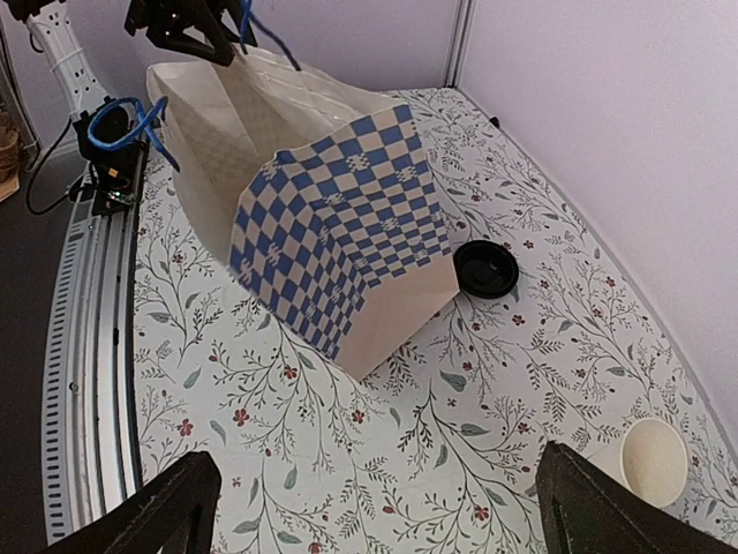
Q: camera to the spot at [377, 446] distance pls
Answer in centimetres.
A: About 37.2 centimetres from the camera.
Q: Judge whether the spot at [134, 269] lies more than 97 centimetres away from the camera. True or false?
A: false
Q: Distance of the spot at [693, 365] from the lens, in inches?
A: 17.4 inches, roughly.
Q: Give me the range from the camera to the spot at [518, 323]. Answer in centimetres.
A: 47.3 centimetres or so.
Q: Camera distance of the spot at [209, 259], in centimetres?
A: Close to 50.0 centimetres.
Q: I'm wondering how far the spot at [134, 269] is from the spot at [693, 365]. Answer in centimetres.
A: It comes to 82.8 centimetres.
